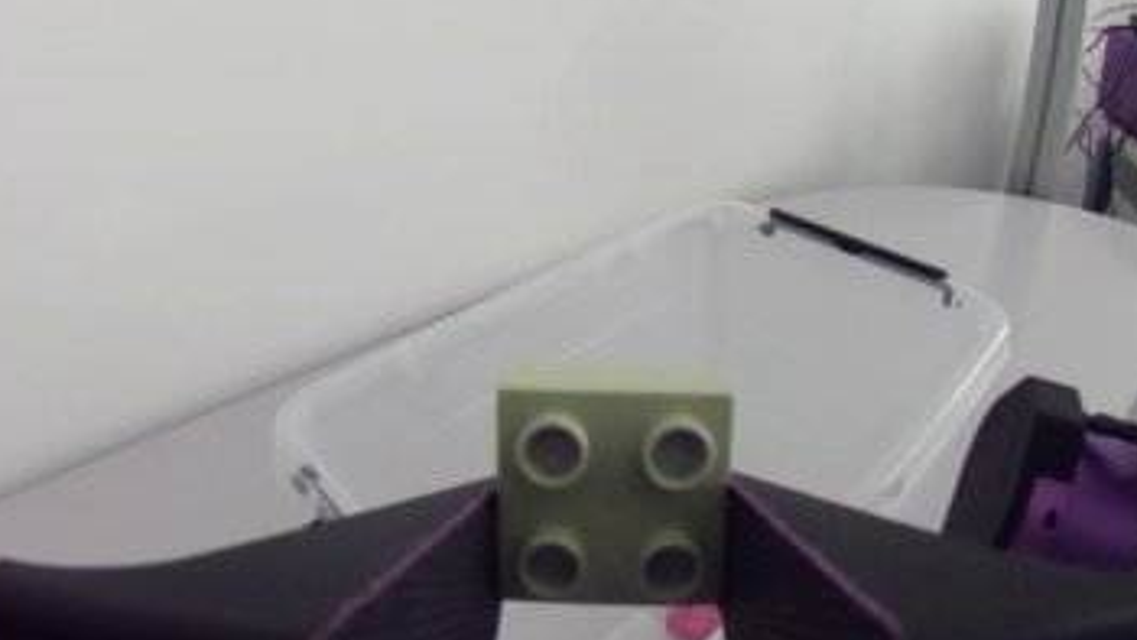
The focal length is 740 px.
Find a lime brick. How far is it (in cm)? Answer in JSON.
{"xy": [615, 488], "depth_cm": 9.7}
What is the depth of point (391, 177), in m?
0.572
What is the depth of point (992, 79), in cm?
120.4
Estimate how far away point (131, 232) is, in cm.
44.9
